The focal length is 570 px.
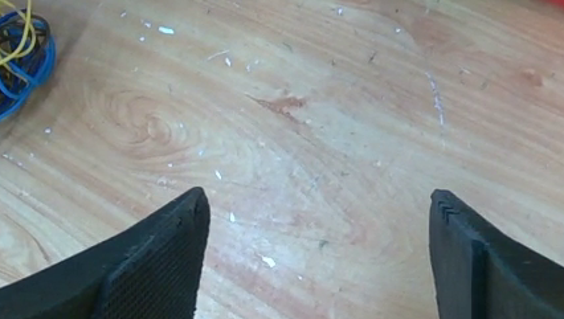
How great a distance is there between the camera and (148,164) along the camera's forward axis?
0.924 feet

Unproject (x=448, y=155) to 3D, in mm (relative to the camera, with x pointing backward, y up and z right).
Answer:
(-242, 2, 73)

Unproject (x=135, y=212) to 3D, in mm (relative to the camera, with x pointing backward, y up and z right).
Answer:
(-280, -25, -68)

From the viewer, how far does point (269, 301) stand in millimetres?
256

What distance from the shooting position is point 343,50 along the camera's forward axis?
0.860 ft

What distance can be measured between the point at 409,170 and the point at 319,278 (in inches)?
2.42

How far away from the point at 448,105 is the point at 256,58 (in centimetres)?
9.3

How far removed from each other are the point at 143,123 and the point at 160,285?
18.2 cm

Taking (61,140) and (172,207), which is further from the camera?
(61,140)

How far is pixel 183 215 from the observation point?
0.128 m

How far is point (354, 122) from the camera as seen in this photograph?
0.256 meters

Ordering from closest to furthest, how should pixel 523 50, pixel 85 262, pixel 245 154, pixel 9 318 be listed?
1. pixel 9 318
2. pixel 85 262
3. pixel 523 50
4. pixel 245 154

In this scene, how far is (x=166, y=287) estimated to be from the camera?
0.386 feet

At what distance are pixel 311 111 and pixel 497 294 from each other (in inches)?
7.22

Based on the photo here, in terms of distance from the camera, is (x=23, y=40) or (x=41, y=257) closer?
(x=23, y=40)

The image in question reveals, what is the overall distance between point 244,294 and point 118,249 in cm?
16.2

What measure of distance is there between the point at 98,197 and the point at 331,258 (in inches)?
4.65

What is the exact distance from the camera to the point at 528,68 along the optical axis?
237 millimetres

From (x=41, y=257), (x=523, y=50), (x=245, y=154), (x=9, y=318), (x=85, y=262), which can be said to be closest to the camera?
(x=9, y=318)

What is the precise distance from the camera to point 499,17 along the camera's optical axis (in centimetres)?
24.4

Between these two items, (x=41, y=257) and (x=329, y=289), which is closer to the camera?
(x=329, y=289)

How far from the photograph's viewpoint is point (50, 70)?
30.4 centimetres

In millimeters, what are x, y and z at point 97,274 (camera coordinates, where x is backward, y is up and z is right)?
(-93, -18, -28)
